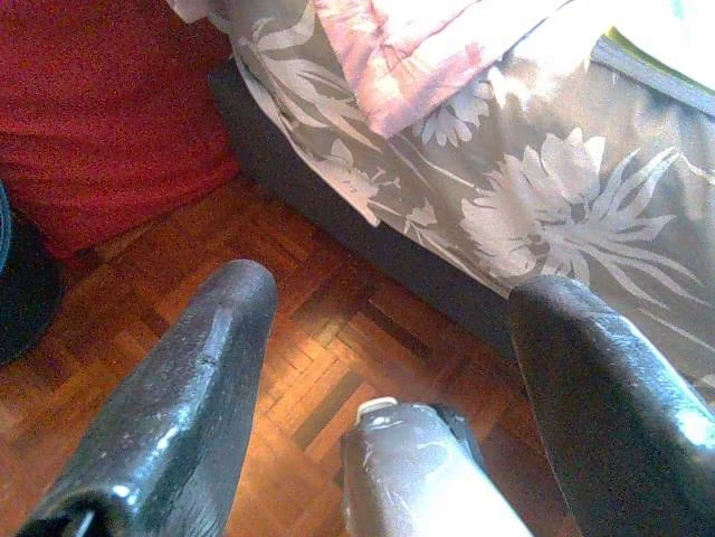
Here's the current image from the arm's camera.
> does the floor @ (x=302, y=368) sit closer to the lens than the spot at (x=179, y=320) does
No.
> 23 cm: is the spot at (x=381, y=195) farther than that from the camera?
Yes.
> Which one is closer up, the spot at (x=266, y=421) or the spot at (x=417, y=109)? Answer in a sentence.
Weighing the spot at (x=266, y=421) against the spot at (x=417, y=109) for camera distance, the nearer is the spot at (x=417, y=109).
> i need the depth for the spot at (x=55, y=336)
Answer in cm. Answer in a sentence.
The distance from the camera to the spot at (x=55, y=336) comes out to 68.6 cm.
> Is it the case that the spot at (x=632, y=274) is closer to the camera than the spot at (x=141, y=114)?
Yes.
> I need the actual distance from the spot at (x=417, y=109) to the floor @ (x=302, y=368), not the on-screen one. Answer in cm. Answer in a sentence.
The distance from the spot at (x=417, y=109) to the floor @ (x=302, y=368) is 42.2 cm.
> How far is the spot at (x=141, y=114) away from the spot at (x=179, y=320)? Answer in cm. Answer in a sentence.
In the real scene, the spot at (x=141, y=114) and the spot at (x=179, y=320) are separated by 67.6 cm, point to point.
